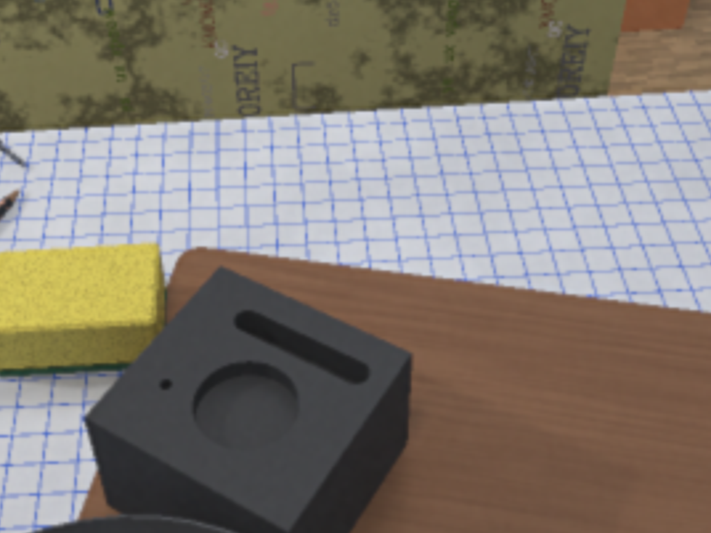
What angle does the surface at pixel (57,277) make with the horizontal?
0°

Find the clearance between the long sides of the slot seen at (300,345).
1.3 cm

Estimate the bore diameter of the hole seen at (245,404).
4.7 cm

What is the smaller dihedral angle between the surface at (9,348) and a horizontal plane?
90°

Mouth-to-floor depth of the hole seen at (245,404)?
1.0 cm

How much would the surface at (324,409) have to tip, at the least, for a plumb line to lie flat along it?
90°

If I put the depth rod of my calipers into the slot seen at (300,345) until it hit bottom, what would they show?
1.8 cm

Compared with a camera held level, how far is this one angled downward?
47°

